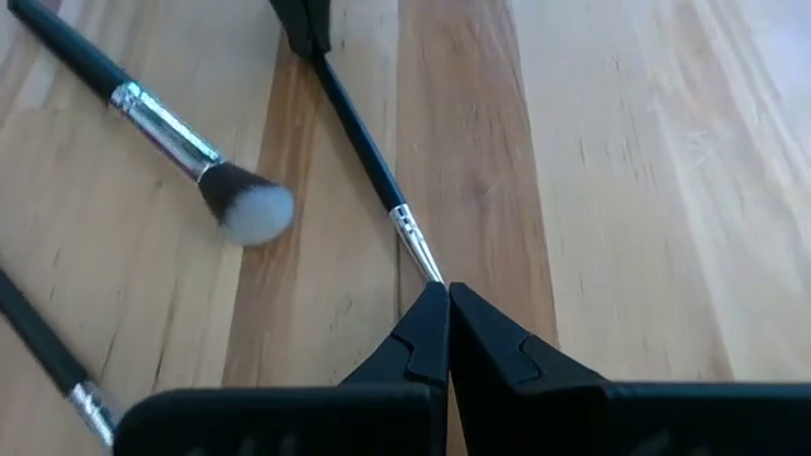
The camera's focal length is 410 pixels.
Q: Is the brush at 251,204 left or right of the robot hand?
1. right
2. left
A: 2
